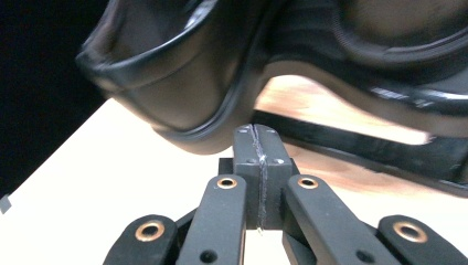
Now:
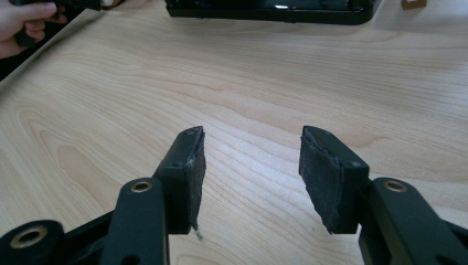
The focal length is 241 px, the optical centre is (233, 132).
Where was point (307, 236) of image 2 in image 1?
out of view
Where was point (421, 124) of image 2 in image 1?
out of view
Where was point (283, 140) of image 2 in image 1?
out of view
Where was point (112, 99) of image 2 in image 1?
hidden
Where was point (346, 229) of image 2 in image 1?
on the gripper
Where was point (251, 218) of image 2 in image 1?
out of view
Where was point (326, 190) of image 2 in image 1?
on the gripper
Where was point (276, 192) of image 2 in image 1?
out of view
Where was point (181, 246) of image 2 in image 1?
out of view
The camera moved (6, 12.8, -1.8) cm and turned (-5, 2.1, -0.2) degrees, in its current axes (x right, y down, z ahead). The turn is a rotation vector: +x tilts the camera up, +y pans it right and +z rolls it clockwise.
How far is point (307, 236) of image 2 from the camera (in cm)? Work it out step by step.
In image 1: out of view, so can't triangulate
Depth ≈ 13.4 cm
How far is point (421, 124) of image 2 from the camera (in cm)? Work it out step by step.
In image 1: out of view, so can't triangulate
Depth ≈ 14.5 cm
